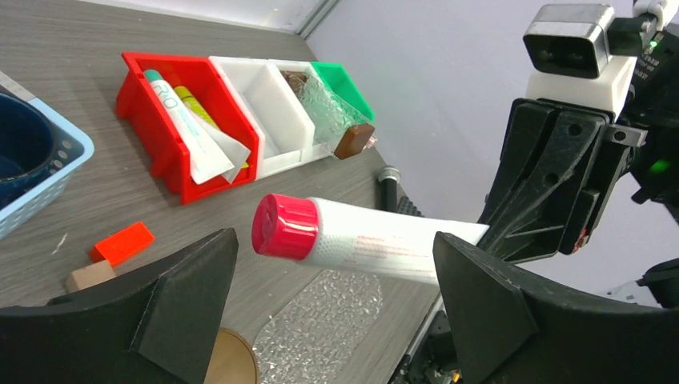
Prompt: How much lateral travel brings the tool tip in line with the navy mug at [26, 128]?
Response: Left: 10.5 inches

Prompt: Please say if the blue basket at [74, 152] is on the left or right of the tool.
Response: Left

Prompt: Sideways distance, fingertips to the small wooden block at [88, 276]?
Response: Left: 8.7 inches

